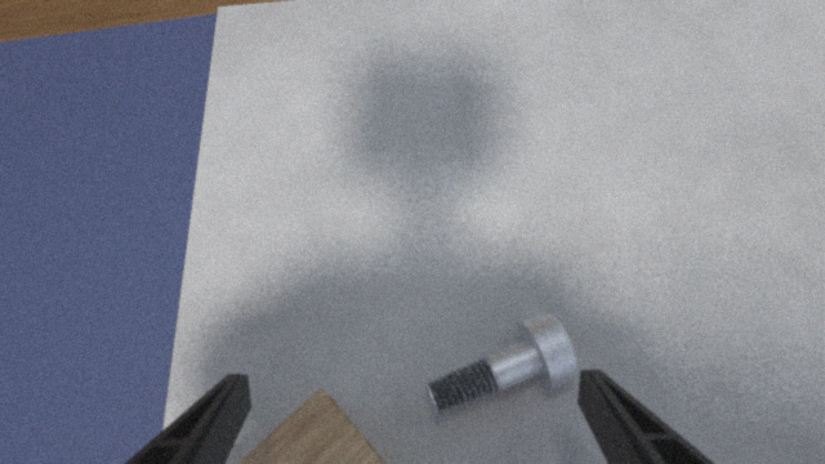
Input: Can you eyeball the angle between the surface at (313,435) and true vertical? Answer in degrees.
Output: 90
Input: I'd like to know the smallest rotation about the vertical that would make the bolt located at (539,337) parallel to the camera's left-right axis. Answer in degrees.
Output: 21
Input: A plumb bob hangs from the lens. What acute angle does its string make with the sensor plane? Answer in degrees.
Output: 65
